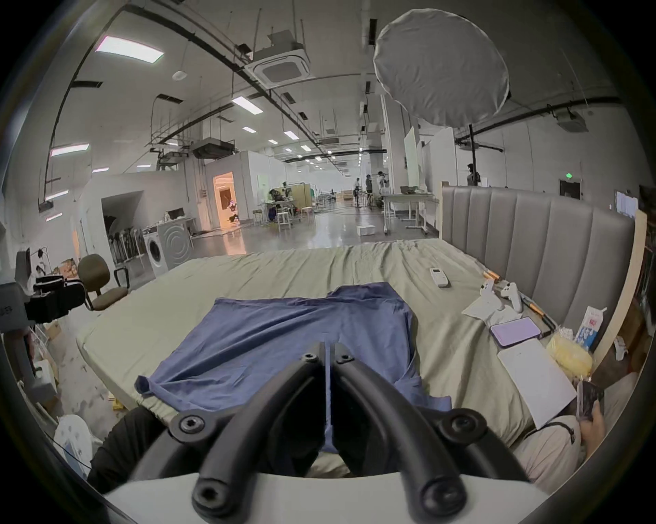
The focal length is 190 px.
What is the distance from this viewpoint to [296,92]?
5.037 m

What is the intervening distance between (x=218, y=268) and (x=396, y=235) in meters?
2.922

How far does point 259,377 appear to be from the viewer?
345 millimetres

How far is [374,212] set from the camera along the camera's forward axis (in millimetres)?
5880

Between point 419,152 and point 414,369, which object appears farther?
point 419,152

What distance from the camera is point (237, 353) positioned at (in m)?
0.406

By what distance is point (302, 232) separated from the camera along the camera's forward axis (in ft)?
14.501

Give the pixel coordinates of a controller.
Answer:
[504,293]

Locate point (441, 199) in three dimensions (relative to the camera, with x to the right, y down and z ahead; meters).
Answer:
(0.715, -0.396, 1.054)

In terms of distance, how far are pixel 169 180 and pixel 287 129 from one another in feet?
16.122

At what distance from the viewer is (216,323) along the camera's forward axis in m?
0.521

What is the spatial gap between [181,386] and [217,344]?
0.156 metres

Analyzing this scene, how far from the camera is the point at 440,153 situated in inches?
98.36

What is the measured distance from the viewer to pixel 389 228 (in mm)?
3802

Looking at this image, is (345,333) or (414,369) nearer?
(414,369)

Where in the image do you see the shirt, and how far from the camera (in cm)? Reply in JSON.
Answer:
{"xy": [294, 330], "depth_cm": 49.1}

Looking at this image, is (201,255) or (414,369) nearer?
(414,369)

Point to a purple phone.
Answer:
[515, 330]

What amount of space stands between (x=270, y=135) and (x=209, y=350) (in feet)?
27.238

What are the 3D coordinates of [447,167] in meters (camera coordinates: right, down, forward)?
(1.793, -1.426, 2.325)
